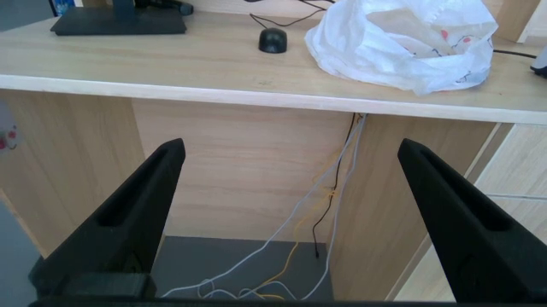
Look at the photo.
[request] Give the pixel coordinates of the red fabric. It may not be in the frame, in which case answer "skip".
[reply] skip
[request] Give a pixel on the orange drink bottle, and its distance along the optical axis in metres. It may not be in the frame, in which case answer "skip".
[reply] skip
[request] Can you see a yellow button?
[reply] No
